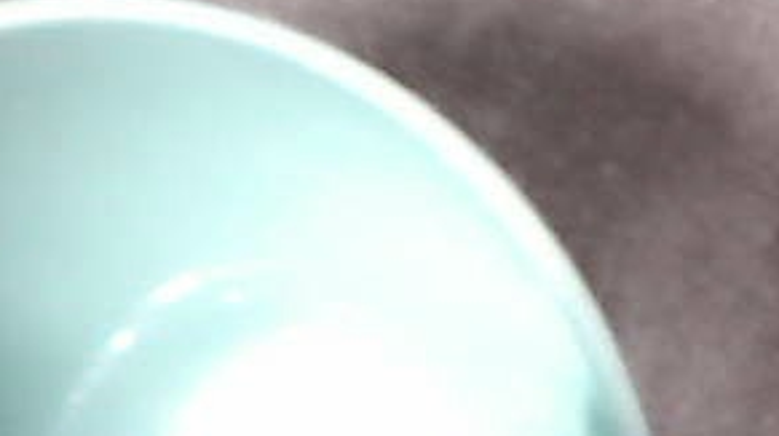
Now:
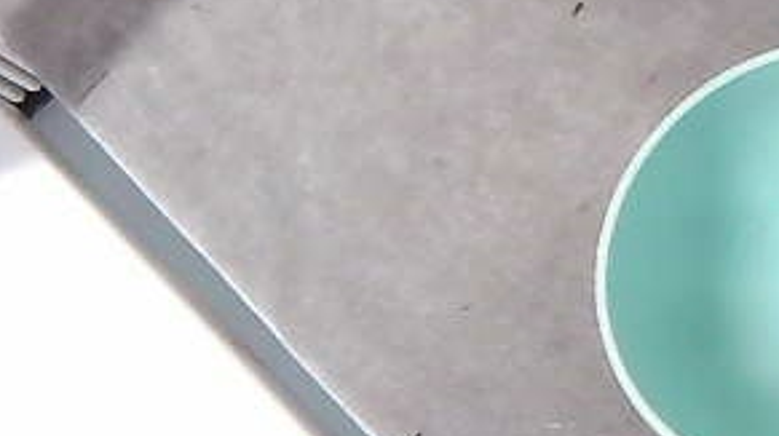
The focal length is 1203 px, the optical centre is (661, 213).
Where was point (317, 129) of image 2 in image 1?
out of view
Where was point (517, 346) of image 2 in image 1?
out of view
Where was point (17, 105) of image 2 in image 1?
out of view
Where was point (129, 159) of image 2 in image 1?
out of view
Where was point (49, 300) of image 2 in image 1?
out of view
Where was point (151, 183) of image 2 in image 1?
out of view
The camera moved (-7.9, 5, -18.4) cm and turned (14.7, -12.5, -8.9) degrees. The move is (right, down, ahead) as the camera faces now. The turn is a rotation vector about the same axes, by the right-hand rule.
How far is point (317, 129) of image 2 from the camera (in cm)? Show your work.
In image 1: out of view, so can't triangulate
Depth: about 44.1 cm
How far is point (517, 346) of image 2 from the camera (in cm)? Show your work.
In image 1: out of view, so can't triangulate
Depth: about 37.9 cm
